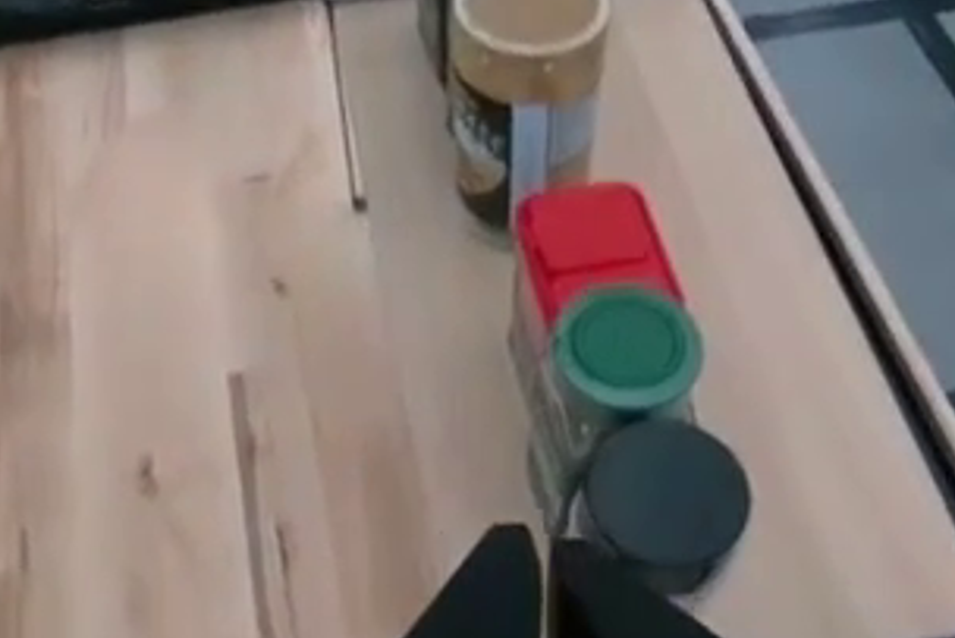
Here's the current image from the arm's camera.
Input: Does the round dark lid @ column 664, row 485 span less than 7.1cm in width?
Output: Yes.
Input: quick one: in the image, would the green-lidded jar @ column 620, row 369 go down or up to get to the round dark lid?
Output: Down.
